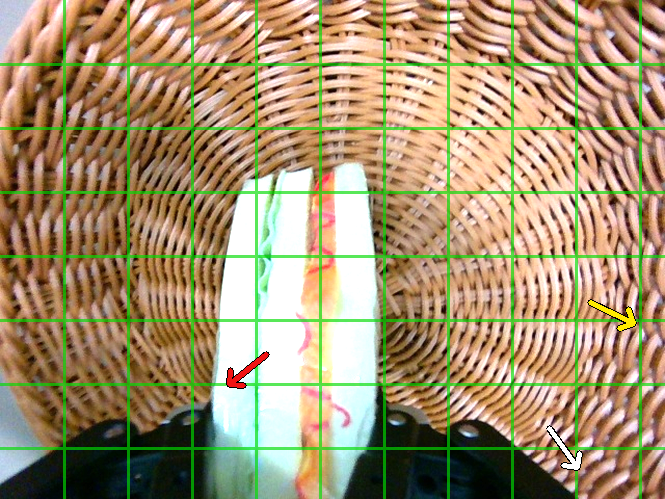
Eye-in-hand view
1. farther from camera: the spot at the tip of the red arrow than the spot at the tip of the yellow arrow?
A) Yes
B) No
B)
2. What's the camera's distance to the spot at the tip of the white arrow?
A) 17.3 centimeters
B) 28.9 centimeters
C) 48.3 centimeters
A)
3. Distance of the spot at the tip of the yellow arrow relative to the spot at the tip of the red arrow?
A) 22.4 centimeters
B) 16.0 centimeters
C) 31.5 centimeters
B)
